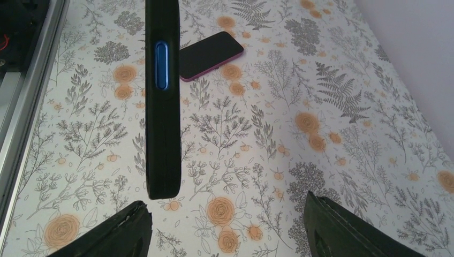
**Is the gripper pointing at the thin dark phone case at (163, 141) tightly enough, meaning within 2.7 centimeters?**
no

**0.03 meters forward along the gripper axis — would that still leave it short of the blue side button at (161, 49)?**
no

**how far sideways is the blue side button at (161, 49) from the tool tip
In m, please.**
0.028 meters left to line up with the blue side button at (161, 49).

